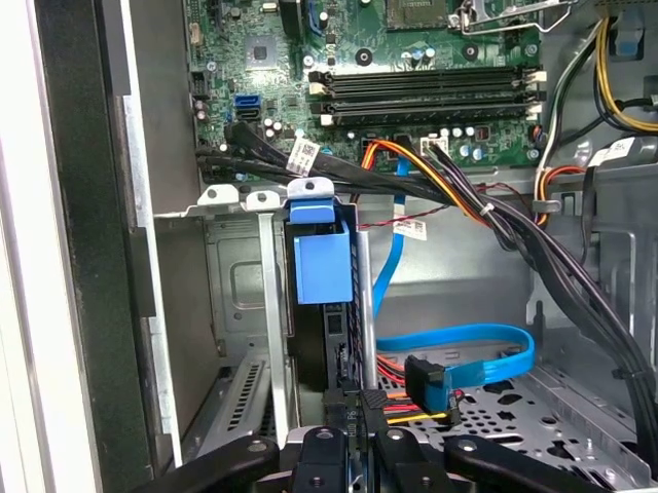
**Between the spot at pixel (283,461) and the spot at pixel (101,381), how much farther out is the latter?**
30mm

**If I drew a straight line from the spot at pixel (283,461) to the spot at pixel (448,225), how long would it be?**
246mm

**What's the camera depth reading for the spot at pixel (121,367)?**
141mm

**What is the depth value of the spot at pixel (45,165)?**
133mm

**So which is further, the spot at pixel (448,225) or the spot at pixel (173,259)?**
The spot at pixel (448,225)

